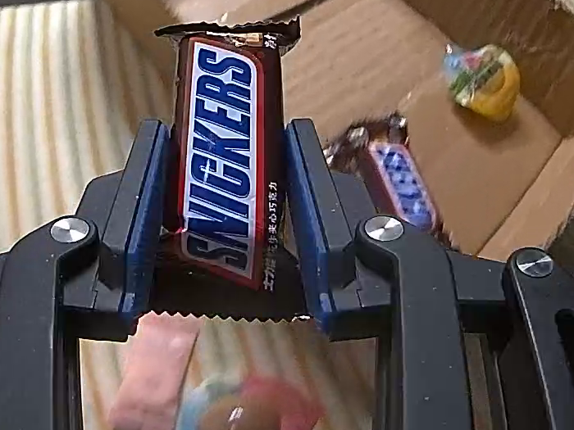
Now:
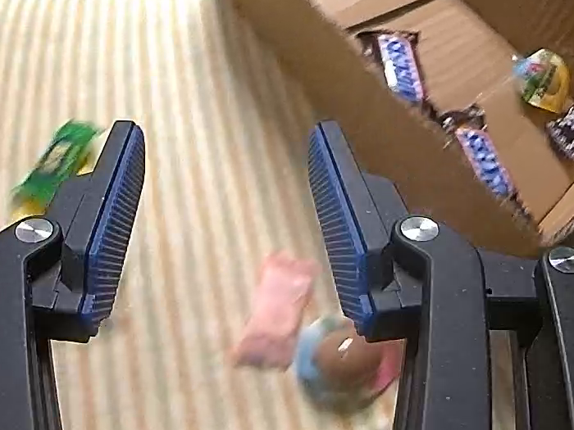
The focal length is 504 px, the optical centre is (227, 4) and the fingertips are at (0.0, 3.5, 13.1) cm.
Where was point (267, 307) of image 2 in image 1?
[140, 371]
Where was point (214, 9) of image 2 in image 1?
[89, 19]
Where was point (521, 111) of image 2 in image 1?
[454, 114]
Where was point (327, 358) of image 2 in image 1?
out of view
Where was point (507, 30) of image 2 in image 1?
[438, 17]
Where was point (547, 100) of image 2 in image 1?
[483, 101]
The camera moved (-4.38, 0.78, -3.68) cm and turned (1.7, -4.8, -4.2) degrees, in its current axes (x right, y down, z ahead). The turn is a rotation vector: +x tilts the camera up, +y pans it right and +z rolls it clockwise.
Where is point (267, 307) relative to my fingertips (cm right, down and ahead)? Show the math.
Match in image 1: (140, 371)
Lens distortion: too large to triangulate
Estimated depth: about 17.5 cm
Right of the camera: about 1.6 cm
Down from the camera: about 12.1 cm
From the fingertips = (right, down, depth) - fingertips = (1.6, 12.1, 17.5) - (0.0, 3.5, 13.1) = (1.6, 8.6, 4.4) cm
Would closing now pinch that exact spot? no
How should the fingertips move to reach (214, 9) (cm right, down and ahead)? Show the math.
Match in image 1: (89, 19)
Lens distortion: small
With the camera's turn undone = (89, 19) rotated by (-1.7, 4.8, 4.2) degrees = (132, 25)
Parallax in x = 132 - 214 = -82 px
Pixels from centre = 132 - 227 = -95 px
Depth = (focal length * move right - pixels from centre * move ahead) / parallax = (504 * (-4.38) - (-95) * (-3.68)) / (-82) = (-2207.52 - 349.6) / (-82) = -2557.12 / (-82) = 31.2 cm
Right of the camera = (x - centre x) * depth / focal length = (214 - 227) * 31.2 / 504 = -0.8 cm
Down from the camera = (y - centre y) * depth / focal length = (9 - 4) * 31.2 / 504 = 0.3 cm
From the fingertips = (right, down, depth) - fingertips = (-0.8, 0.3, 31.2) - (0.0, 3.5, 13.1) = (-0.8, -3.2, 18.1) cm
Would closing now pinch that exact spot? no
